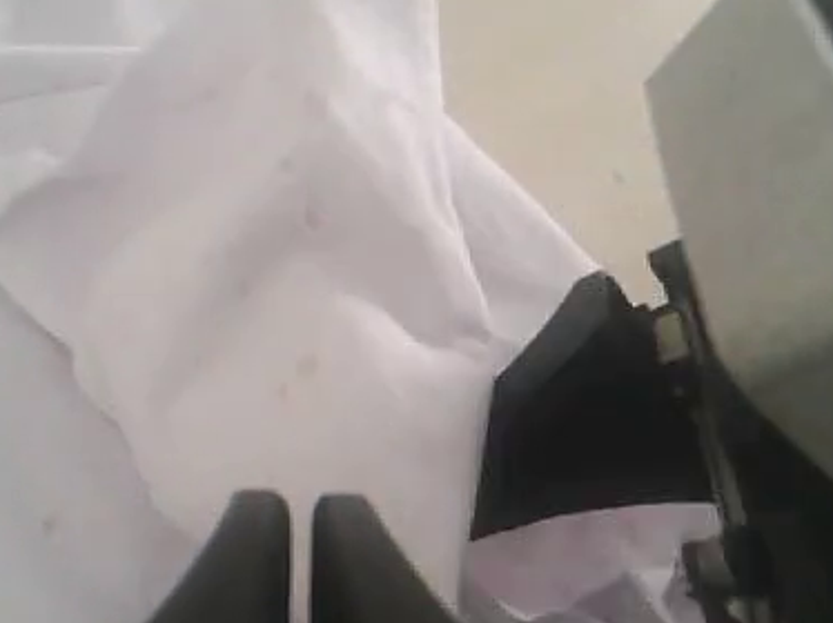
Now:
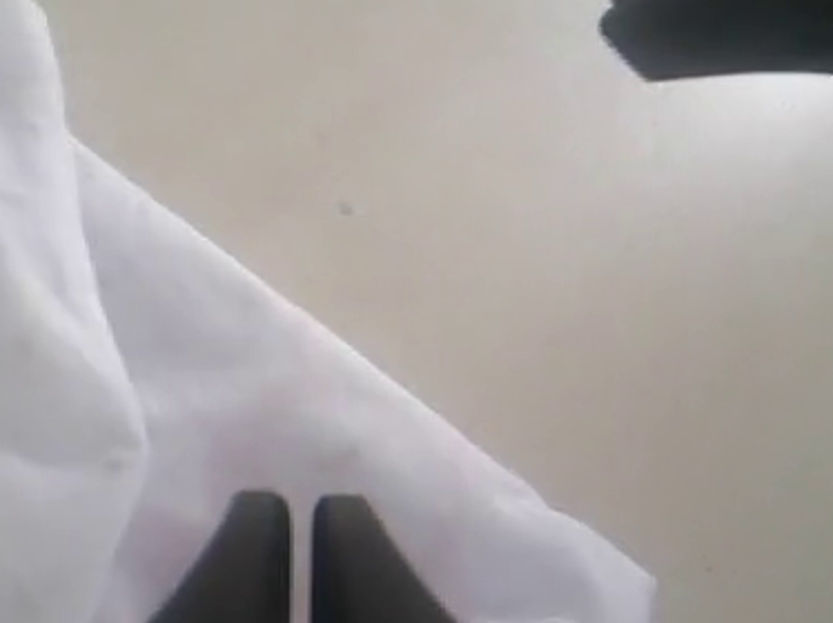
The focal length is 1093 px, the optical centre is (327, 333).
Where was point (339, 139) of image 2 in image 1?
[616, 106]
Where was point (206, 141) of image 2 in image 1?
[495, 91]
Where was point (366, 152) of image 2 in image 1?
[639, 123]
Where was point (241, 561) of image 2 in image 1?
on the gripper
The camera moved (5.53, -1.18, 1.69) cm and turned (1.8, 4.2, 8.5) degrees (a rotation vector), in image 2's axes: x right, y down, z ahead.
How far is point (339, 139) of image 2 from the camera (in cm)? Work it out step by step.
Match in image 1: (616, 106)
Lens distortion: small
Corrected for the turn = (616, 106) rotated by (-1.8, -4.2, -8.5) degrees = (497, 111)
Parallax in x = 497 − 339 = 158 px
Pixels from centre = 497 − 327 = 170 px
Depth = (focal length × move right − pixels from centre × move ahead) / parallax = (1093 × 5.53 − 170 × 1.69) / 158 = (6044.29 − 287.3) / 158 = 5756.99 / 158 = 36.4 cm
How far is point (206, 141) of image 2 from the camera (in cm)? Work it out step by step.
Match in image 1: (495, 91)
Lens distortion: small
Corrected for the turn = (495, 91) rotated by (-1.8, -4.2, -8.5) degrees = (379, 112)
Parallax in x = 379 − 206 = 173 px
Pixels from centre = 379 − 327 = 52 px
Depth = (focal length × move right − pixels from centre × move ahead) / parallax = (1093 × 5.53 − 52 × 1.69) / 173 = (6044.29 − 87.88) / 173 = 5956.41 / 173 = 34.4 cm
